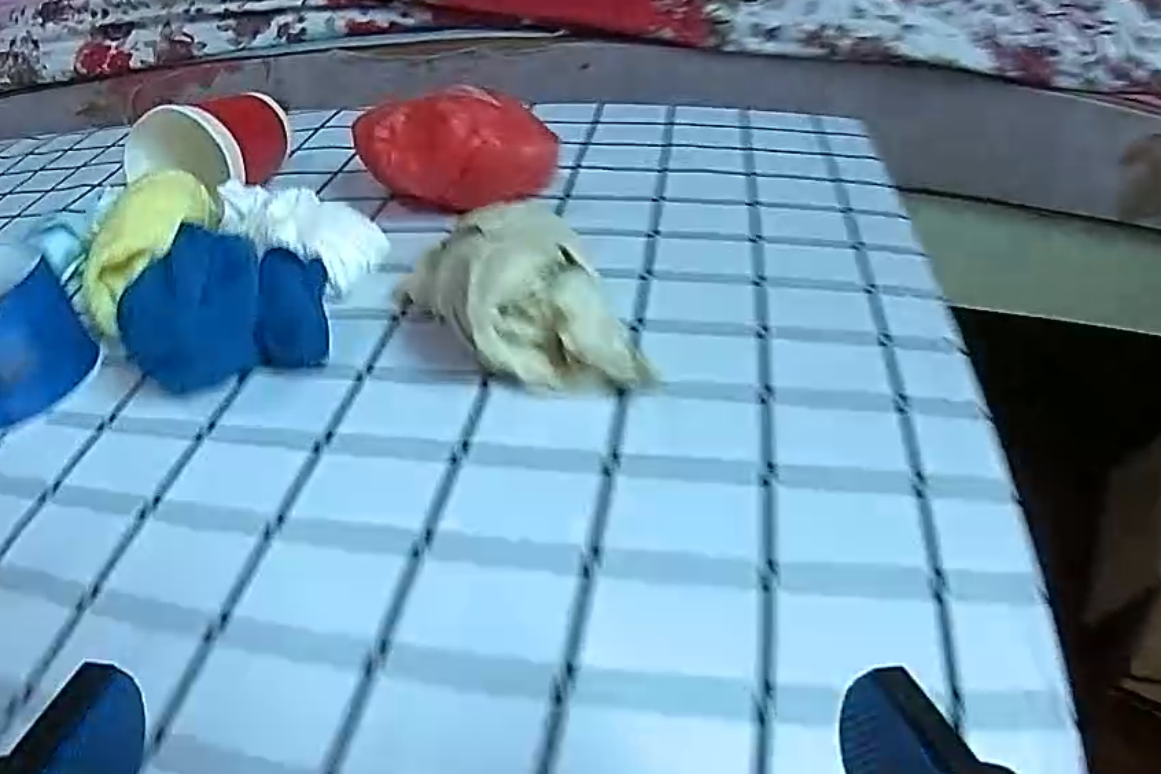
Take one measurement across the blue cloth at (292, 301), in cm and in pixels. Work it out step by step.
True span ≈ 4.1 cm
Edge pixels: (292, 251), (292, 367)
Apparent span = 367 − 251 = 116 px
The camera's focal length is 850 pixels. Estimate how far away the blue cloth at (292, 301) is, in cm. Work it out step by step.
Distance = focal length × true span / apparent span = 850 × 4.1 / 116 = 30.0 cm
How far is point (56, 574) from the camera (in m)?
0.23
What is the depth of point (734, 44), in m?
0.52
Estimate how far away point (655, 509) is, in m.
0.23
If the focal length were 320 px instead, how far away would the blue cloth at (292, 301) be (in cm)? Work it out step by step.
Distance = focal length × true span / apparent span = 320 × 4.1 / 116 = 11.3 cm
